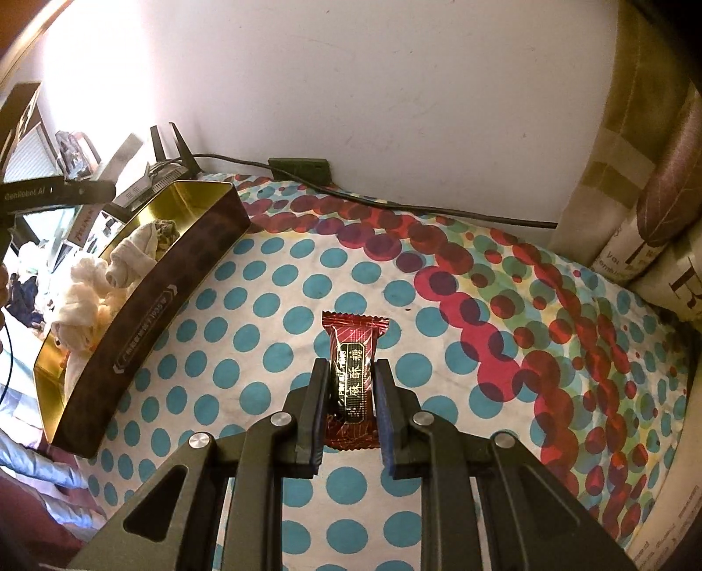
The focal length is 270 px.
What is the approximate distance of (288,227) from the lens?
10.61 inches

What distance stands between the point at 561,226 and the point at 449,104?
0.475 ft

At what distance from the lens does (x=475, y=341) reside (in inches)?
6.78

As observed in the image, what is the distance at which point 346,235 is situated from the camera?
24.9cm

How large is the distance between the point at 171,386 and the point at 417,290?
0.217 m

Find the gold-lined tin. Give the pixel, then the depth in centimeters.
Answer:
(145, 281), 17.9 centimeters

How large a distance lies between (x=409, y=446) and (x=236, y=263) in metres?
0.234

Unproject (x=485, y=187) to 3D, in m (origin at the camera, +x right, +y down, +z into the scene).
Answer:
(0.127, -0.104, 0.215)

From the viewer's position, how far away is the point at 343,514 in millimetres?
119

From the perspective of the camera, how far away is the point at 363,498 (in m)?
0.124

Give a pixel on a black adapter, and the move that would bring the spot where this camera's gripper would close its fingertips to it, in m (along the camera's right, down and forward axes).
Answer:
[301,169], offset (-0.063, -0.201, 0.184)

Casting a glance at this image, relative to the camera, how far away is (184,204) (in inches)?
12.50

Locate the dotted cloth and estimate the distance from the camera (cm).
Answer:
[272, 307], 21.2 cm

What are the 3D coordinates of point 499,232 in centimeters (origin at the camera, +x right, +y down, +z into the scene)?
(14.6, -6.4, 22.9)

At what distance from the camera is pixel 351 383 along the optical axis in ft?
0.352

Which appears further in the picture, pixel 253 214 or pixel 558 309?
pixel 253 214

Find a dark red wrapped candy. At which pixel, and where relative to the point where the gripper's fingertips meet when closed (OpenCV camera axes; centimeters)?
(353, 387), offset (0.0, 0.0, -2.3)

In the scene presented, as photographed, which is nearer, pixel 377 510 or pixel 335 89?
pixel 377 510

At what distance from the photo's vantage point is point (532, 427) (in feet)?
0.424

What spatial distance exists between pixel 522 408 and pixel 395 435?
122 millimetres

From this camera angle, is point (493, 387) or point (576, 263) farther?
point (576, 263)
